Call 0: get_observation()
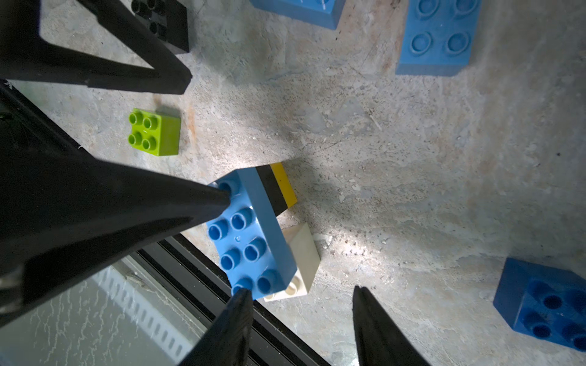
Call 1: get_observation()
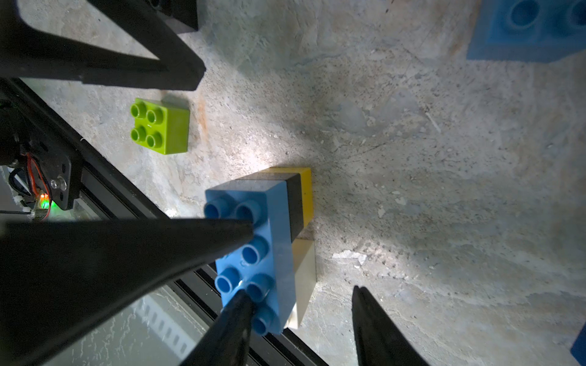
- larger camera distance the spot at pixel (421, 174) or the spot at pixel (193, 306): the spot at pixel (193, 306)
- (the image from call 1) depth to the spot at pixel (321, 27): 4.3 inches
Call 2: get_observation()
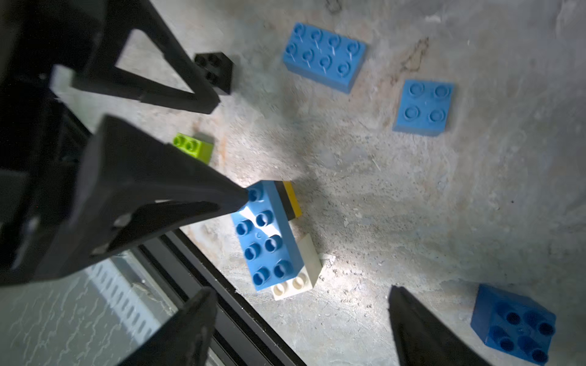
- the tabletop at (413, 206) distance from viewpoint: 6.5 inches
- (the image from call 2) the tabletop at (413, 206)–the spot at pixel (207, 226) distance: 7.6 inches
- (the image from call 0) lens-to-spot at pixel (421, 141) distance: 5.0 inches
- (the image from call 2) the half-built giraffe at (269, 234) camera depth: 5.4 inches
